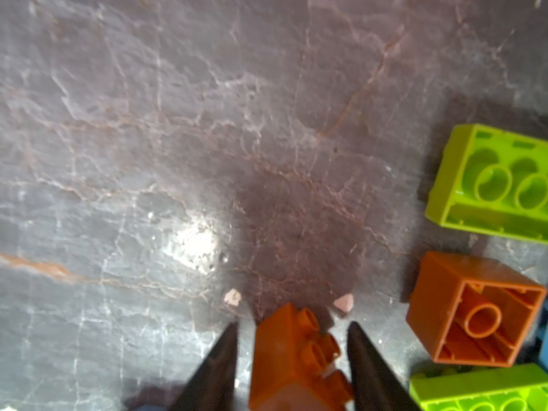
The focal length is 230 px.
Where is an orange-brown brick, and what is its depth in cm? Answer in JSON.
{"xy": [296, 354], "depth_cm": 7.5}
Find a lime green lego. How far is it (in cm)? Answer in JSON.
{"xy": [520, 187], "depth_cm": 8.1}
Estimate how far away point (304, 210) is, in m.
0.089
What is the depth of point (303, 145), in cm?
8.3
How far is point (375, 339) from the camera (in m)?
0.109
